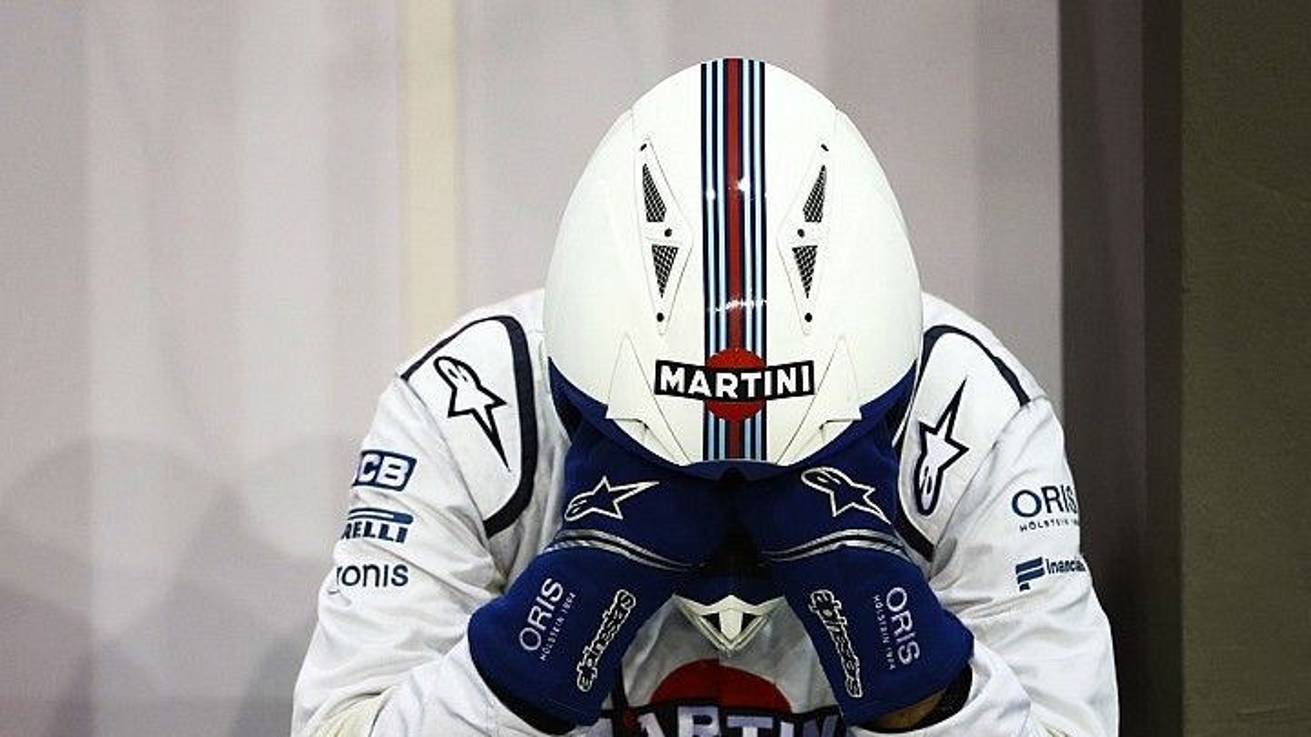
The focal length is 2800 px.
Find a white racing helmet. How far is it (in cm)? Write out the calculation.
Pixel: (734, 293)
Edges: (729, 648), (734, 59)
Span in pixels = sqrt((734 - 729)^2 + (648 - 59)^2) = 589 px
Actual span ≈ 39.2 cm
Depth = focal length * actual span / span in pixels = 2800 * 39.2 / 589 = 186.3 cm
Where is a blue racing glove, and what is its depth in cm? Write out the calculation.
Pixel: (592, 583)
Edges: (512, 706), (669, 470)
Span in pixels = sqrt((669 - 512)^2 + (706 - 470)^2) = 283 px
Actual span ≈ 18.7 cm
Depth = focal length * actual span / span in pixels = 2800 * 18.7 / 283 = 185.0 cm
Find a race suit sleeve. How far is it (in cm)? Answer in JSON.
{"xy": [1018, 696], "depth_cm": 187.4}
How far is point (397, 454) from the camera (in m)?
2.020
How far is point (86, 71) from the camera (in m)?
2.497
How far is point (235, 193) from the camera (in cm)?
251.5
